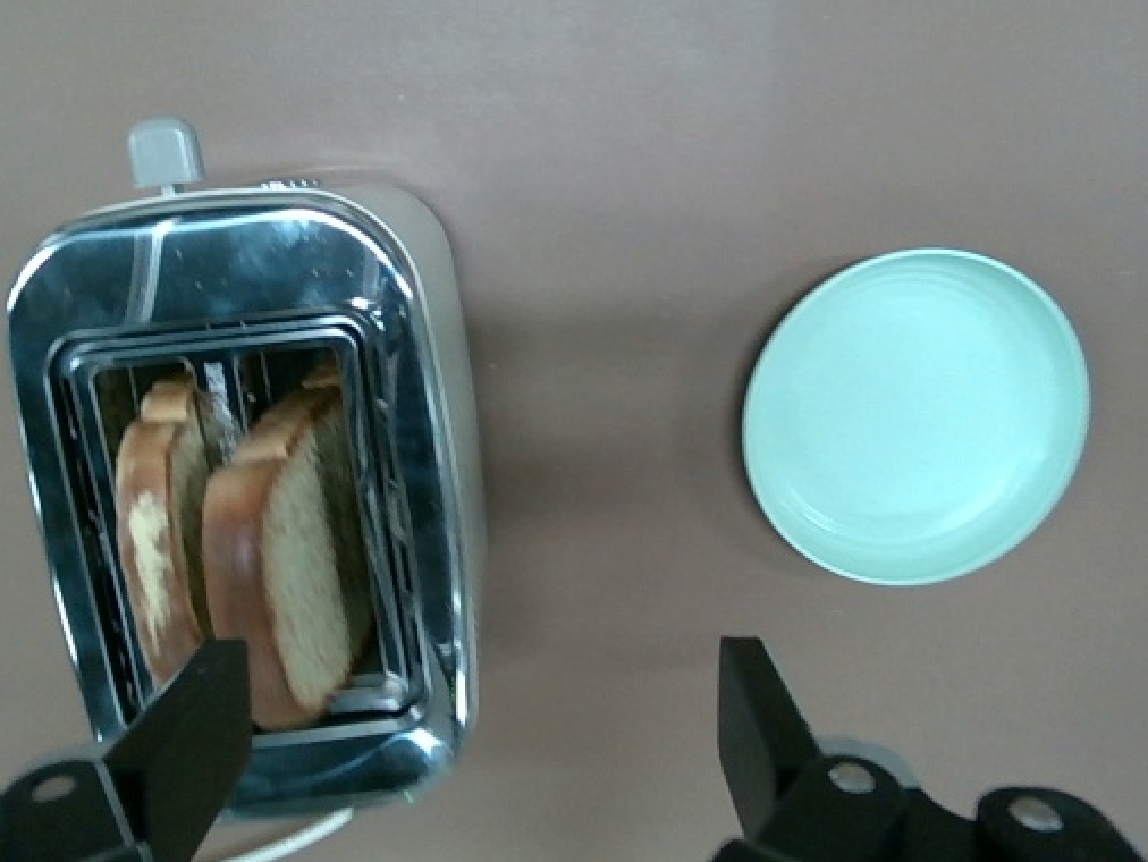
After a vertical flip of this frame, where would the toaster @ (248,286) appear: left or right?
Answer:
left
In a Cartesian frame with y pointing up over the image, would subtracting the y of the bread slice @ (289,588) from the y of the toaster @ (248,286) give a positive or negative number?
Answer:
positive
